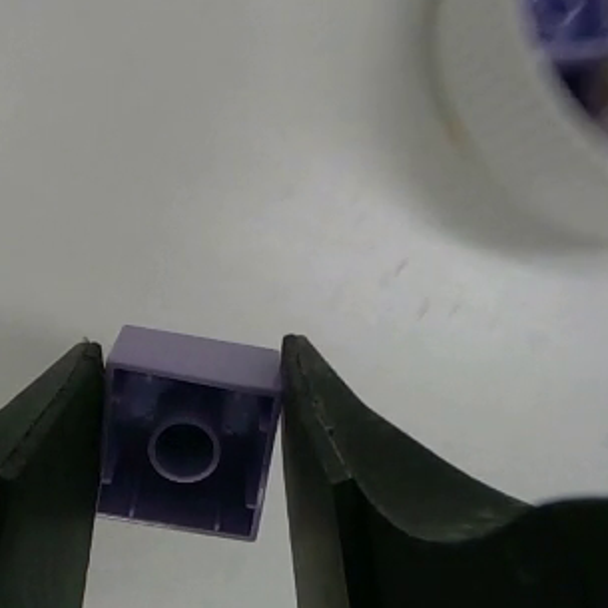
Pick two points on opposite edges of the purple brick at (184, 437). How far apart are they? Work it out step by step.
Physical size ~ 3.3 cm
Edges: (170, 525), (201, 340)
Size in pixels = sqrt((201 - 170)**2 + (525 - 340)**2) = 188 px
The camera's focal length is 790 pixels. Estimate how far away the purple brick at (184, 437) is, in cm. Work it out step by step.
Depth = focal length * physical size / size in pixels = 790 * 3.3 / 188 = 13.9 cm
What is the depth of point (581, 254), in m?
0.303
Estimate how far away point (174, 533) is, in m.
0.292
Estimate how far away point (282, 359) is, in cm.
13.7
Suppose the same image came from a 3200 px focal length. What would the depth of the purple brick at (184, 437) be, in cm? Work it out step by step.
Depth = focal length * physical size / size in pixels = 3200 * 3.3 / 188 = 56.2 cm
